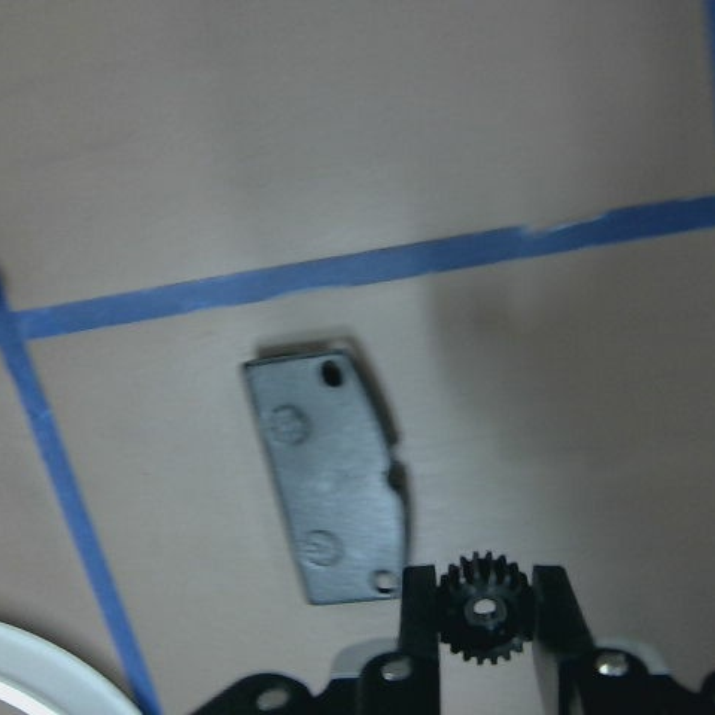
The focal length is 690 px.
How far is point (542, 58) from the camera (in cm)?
18.9
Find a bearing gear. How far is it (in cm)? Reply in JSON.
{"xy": [483, 596], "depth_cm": 14.4}
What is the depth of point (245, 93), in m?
0.200
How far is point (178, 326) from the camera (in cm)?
22.5
